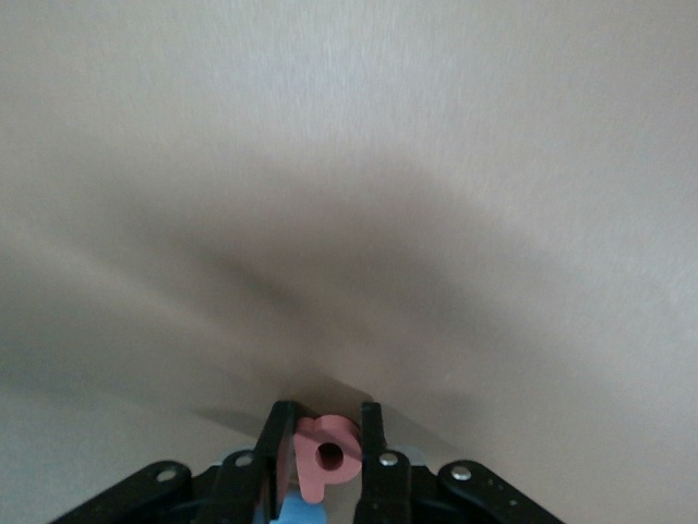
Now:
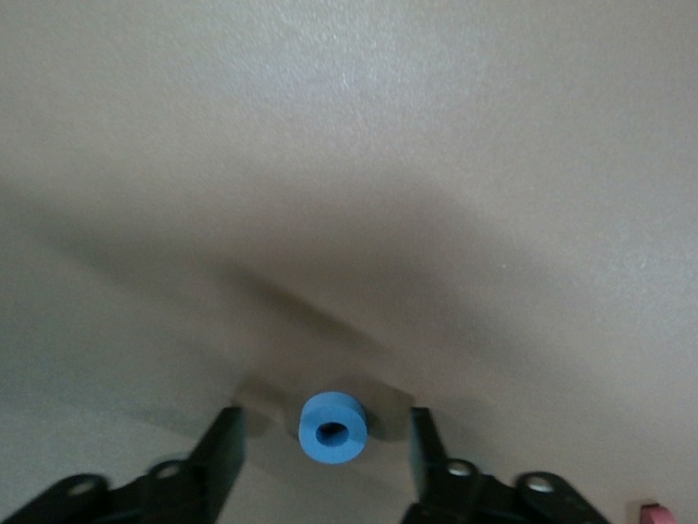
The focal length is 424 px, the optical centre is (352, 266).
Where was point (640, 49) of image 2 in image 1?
[562, 198]
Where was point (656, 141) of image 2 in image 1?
[579, 272]
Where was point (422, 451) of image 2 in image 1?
on the gripper
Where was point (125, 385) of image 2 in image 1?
[103, 478]
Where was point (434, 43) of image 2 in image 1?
[379, 192]
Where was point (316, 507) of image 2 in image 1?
out of view
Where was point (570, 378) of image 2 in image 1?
[510, 469]
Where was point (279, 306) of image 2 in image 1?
[244, 411]
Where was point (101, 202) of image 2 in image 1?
[80, 324]
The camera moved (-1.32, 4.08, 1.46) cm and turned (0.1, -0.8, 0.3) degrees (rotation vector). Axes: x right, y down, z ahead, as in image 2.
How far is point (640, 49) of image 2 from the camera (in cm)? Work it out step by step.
Match in image 1: (562, 198)
Lens distortion: small
Corrected for the turn = (562, 198) rotated by (-0.1, 0.8, -0.3) degrees = (569, 197)
Shift in y = 197 - 49 = 148 px
Pixels from centre = 197 - 266 = -69 px
Depth = (focal length * move down - pixels from centre * move ahead) / shift = (424 * 4.08 - (-69) * 1.46) / 148 = (1729.92 - (-100.74)) / 148 = 1830.66 / 148 = 12.4 cm
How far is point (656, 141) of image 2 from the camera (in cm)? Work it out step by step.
Match in image 1: (579, 272)
Lens distortion: small
Corrected for the turn = (579, 272) rotated by (-0.1, 0.8, -0.3) degrees = (587, 272)
Shift in y = 272 - 141 = 131 px
Pixels from centre = 272 - 266 = 6 px
Depth = (focal length * move down - pixels from centre * move ahead) / shift = (424 * 4.08 - 6 * 1.46) / 131 = (1729.92 - 8.76) / 131 = 1721.16 / 131 = 13.1 cm
